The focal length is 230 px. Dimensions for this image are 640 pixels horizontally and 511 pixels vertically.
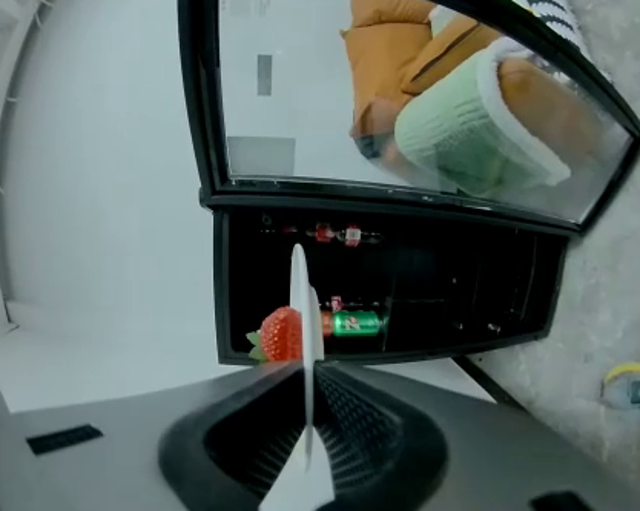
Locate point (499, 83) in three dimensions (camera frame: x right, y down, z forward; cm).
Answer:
(30.8, -29.0, 28.1)

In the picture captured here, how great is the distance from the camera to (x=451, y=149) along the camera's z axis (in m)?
0.476

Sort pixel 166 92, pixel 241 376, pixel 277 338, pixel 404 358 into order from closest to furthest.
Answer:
pixel 241 376, pixel 277 338, pixel 404 358, pixel 166 92

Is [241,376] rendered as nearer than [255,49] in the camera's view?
Yes

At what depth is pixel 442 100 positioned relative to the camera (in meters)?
0.402

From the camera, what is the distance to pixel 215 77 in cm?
23.8

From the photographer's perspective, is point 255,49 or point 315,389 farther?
point 255,49

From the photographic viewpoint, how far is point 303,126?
316mm

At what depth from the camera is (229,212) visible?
412 mm

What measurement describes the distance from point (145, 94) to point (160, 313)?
0.912m

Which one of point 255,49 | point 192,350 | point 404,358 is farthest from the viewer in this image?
point 192,350

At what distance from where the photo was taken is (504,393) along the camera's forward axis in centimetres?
73.9

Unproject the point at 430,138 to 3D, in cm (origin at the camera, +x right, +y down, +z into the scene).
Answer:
(26.7, -28.0, 49.5)

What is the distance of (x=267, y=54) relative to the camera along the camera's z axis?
0.236 meters

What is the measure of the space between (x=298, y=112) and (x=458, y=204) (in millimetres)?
332

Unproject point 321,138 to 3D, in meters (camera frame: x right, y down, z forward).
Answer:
(0.003, -0.180, 0.334)

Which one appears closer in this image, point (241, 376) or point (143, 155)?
point (241, 376)

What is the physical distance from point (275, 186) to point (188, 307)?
76.0cm

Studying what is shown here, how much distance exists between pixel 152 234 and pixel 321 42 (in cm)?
88.0

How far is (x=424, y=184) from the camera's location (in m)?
0.405

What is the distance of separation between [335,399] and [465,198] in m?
0.459

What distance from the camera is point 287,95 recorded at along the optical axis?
0.921 ft

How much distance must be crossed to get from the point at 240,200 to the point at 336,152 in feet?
0.572
